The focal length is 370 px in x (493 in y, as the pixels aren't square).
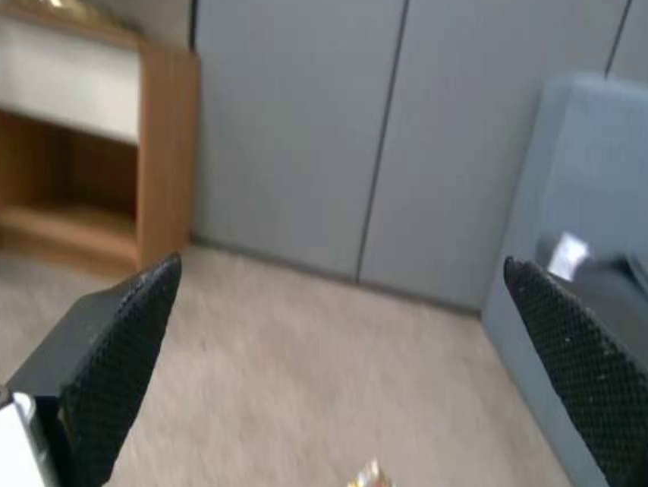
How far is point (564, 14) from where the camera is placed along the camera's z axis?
3.114 ft

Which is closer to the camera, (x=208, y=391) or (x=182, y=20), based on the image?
(x=208, y=391)

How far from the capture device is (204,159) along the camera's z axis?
1168 millimetres

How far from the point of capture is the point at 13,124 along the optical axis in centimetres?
89.0

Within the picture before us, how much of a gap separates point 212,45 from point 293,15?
0.817 feet

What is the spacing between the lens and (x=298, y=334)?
884 mm

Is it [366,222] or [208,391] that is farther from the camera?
[366,222]

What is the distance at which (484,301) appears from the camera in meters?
1.151

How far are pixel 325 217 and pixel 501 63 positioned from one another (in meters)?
0.580

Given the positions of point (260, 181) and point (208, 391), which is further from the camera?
point (260, 181)

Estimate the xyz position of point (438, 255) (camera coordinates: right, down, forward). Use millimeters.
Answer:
(354, 29, 1166)

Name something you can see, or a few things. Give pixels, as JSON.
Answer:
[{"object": "wrapper", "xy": [371, 484]}]

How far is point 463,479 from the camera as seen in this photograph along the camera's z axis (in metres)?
0.635

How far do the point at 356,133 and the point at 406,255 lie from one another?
328 millimetres

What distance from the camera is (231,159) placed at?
1.158 m

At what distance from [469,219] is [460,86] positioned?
290mm

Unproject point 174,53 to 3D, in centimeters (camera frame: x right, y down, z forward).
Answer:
(-37.7, -35.7, 91.9)

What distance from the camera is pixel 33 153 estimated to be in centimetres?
96.1
